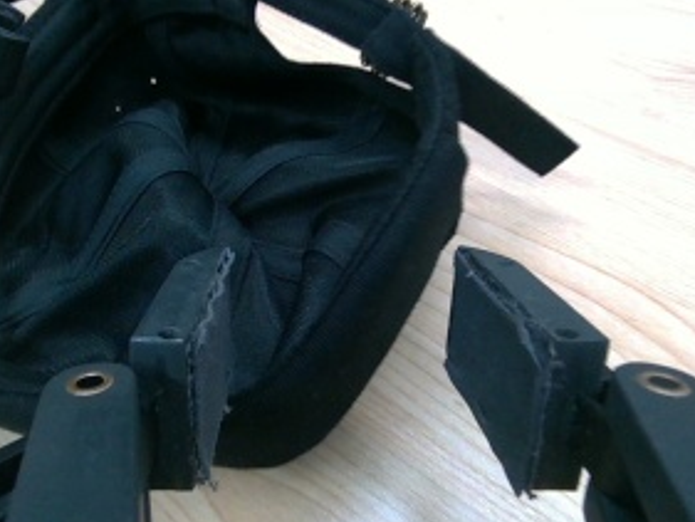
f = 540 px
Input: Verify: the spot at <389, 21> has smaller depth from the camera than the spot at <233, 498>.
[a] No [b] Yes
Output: [a]
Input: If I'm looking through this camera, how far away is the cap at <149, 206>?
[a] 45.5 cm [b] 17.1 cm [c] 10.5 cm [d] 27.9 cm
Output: [b]
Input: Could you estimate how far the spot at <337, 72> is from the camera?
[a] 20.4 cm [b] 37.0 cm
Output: [a]
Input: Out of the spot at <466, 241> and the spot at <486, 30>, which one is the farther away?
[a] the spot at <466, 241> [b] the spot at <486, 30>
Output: [b]
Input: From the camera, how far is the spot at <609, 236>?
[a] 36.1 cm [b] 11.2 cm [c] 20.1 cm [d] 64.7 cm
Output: [c]
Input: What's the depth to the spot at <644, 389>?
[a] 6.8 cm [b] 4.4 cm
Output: [a]
